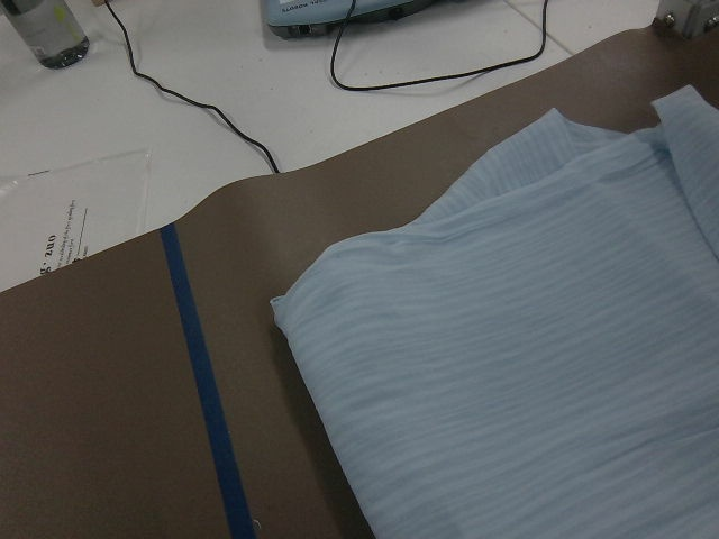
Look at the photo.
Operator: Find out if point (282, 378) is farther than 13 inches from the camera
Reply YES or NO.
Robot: NO
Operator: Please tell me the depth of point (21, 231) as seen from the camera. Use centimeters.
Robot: 50.8 centimeters
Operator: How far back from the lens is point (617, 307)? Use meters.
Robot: 0.257 meters
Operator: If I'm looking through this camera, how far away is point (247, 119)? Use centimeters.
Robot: 55.5 centimeters
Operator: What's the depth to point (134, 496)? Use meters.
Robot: 0.241 meters
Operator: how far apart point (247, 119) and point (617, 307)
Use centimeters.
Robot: 42.6 centimeters
